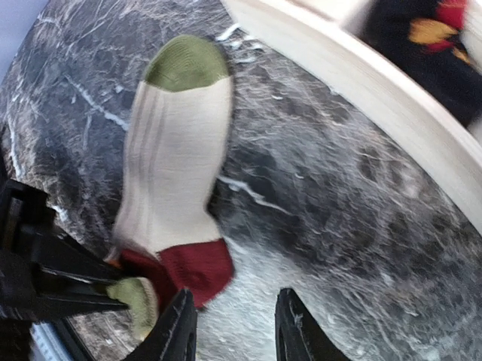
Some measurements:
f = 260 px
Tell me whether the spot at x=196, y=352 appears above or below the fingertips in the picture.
below
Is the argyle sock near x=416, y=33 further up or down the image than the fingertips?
up
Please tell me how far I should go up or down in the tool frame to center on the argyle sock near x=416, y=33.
up by 11.2 centimeters
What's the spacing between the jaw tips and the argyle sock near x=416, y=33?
14.9 centimeters
